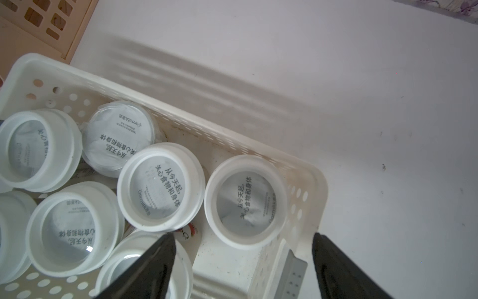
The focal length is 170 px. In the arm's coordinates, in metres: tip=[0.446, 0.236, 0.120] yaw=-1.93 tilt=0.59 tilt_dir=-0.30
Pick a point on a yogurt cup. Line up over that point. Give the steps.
Yogurt cup: at (246, 191)
Where the gripper would land: (243, 221)
Error right in the picture ≈ 0.002 m
Error up in the picture ≈ 0.022 m
Picture right, in the arm's axes = (cos(yaw), sin(yaw)) = (cos(-1.93), sin(-1.93)) = (-0.352, -0.936)
Picture up, in the arm's axes = (-sin(yaw), cos(yaw)) = (0.936, -0.352)
Move = error right × picture right + error up × picture up = 0.002 × (-0.352, -0.936) + 0.022 × (0.936, -0.352) = (0.020, -0.010) m
Target = tip + move = (0.446, 0.236) + (0.020, -0.010) = (0.466, 0.226) m
Length of the move = √(0.020² + (-0.010)²) = 0.022 m
Lined up before moving (within 0.02 m)? 0.022 ≥ 0.02, so no
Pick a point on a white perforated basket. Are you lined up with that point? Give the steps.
White perforated basket: at (43, 83)
Where the gripper would land: (243, 221)
Error right in the picture ≈ -0.204 m
Error up in the picture ≈ 0.118 m
Picture right, in the arm's axes = (cos(yaw), sin(yaw)) = (cos(-1.93), sin(-1.93)) = (-0.352, -0.936)
Picture up, in the arm's axes = (-sin(yaw), cos(yaw)) = (0.936, -0.352)
Move = error right × picture right + error up × picture up = -0.204 × (-0.352, -0.936) + 0.118 × (0.936, -0.352) = (0.182, 0.149) m
Target = tip + move = (0.446, 0.236) + (0.182, 0.149) = (0.628, 0.385) m
Length of the move = √(0.182² + 0.149²) = 0.235 m
Lined up (within 0.02 m)? 0.235 ≥ 0.02, so no
